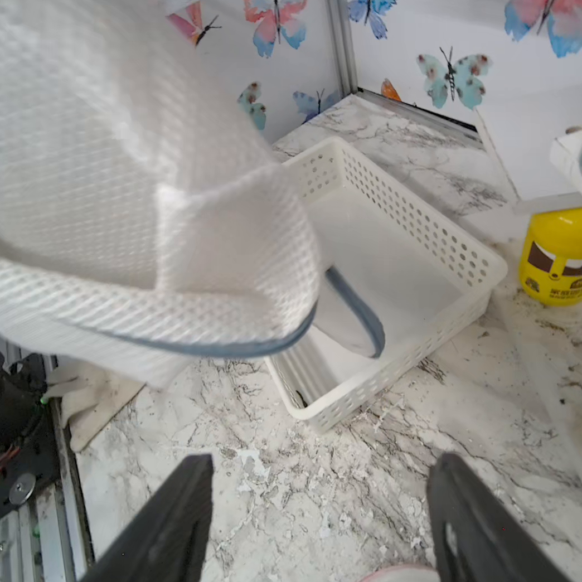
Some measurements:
The picture puts the white perforated basket seen at (425, 273) at a depth of 48.3 cm.
Along the gripper's pointing direction, the jar seen at (570, 241) lies ahead of the fingertips by 25.0 cm.
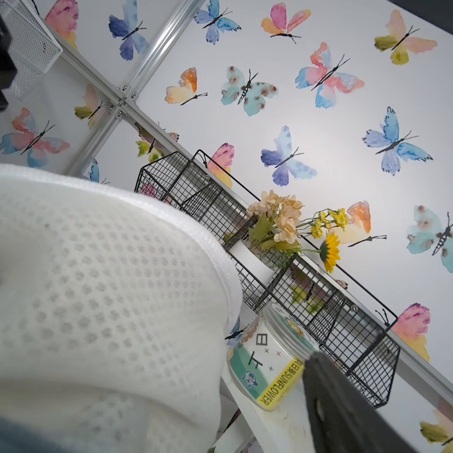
The picture puts the jar seen at (272, 350) at a depth of 29.2 cm.
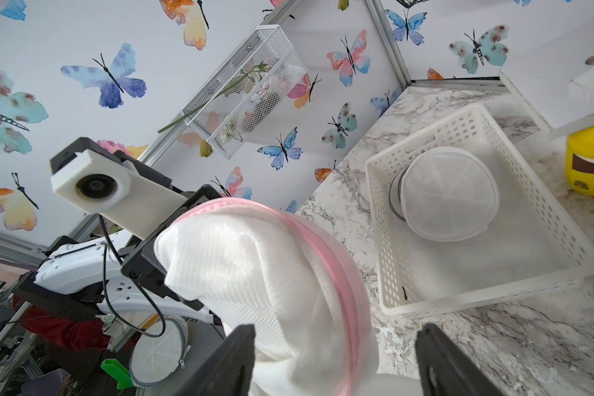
The picture puts the white basket seen at (533, 254) at a depth of 33.9 cm.
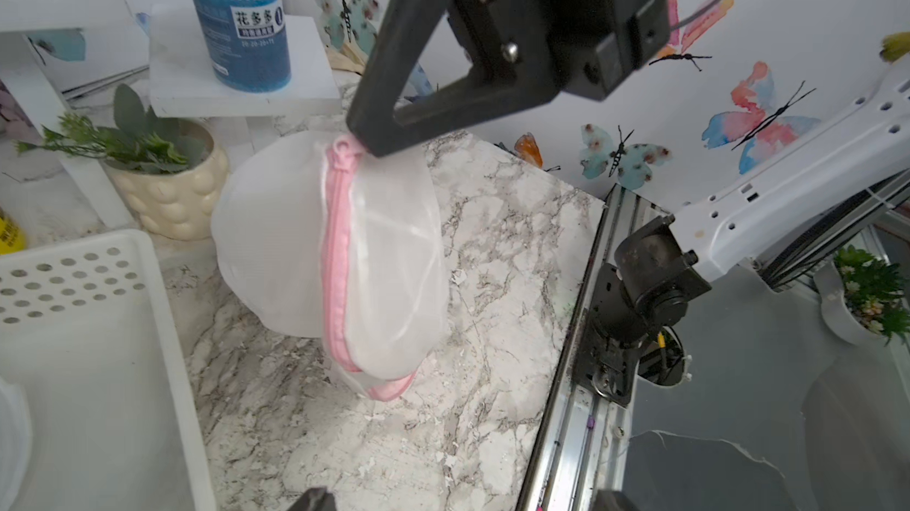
The picture puts the cream plant pot seen at (170, 200) at a depth of 34.8 cm.
